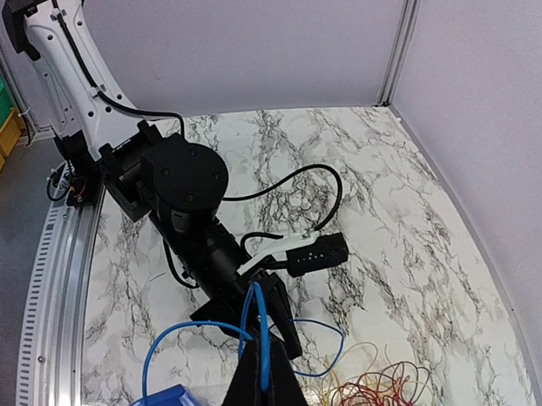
1. What's the camera's distance to pixel [69, 192], in centimetres? Return JSON.
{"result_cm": 51.2}
2. quick check: pixel [154, 172] or pixel [199, 355] closer to cam? Return JSON.
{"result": "pixel [154, 172]"}
3. What's the z-distance of pixel [414, 302] from the camera, in centimetres? Return JSON.
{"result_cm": 42.3}
